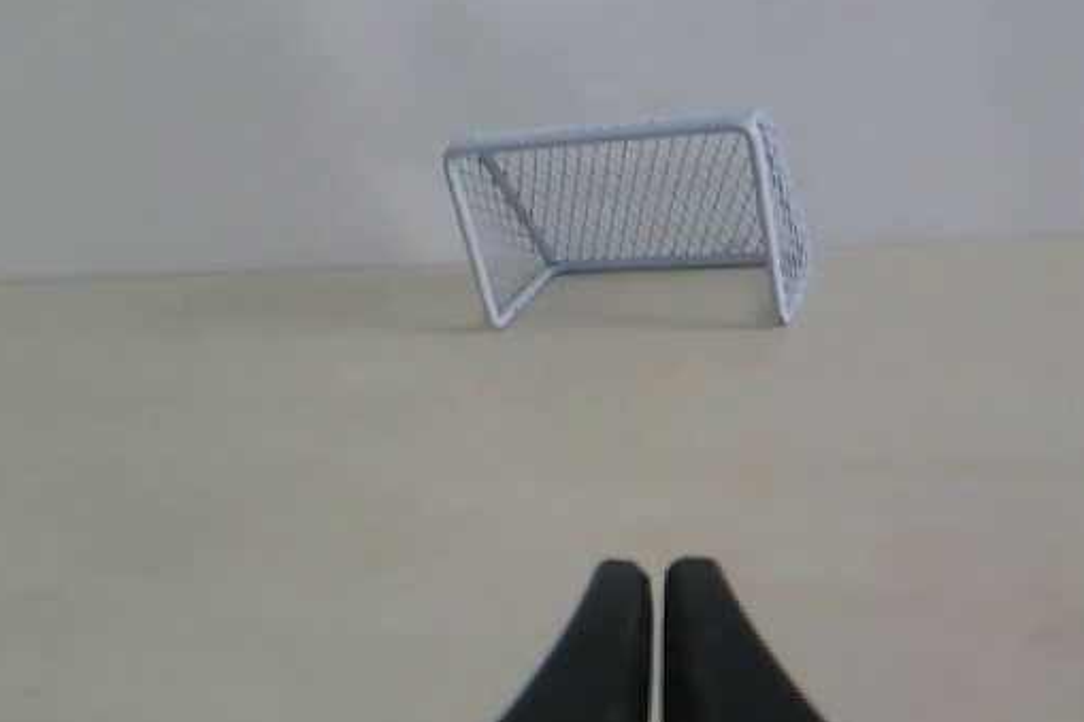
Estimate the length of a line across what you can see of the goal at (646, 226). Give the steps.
Physical size ≈ 21.4 cm
Opposite edges: (464, 241), (802, 214)
Size in the image = sqrt((802 - 464)^2 + (241 - 214)^2) = 339 px
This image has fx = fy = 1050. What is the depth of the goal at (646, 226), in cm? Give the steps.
Depth = focal length * physical size / size in the image = 1050 * 21.4 / 339 = 66.3 cm
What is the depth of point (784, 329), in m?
0.620
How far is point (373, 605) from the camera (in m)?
0.470
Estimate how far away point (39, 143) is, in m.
0.888
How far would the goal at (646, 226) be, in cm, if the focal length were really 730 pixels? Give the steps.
Depth = focal length * physical size / size in the image = 730 * 21.4 / 339 = 46.1 cm
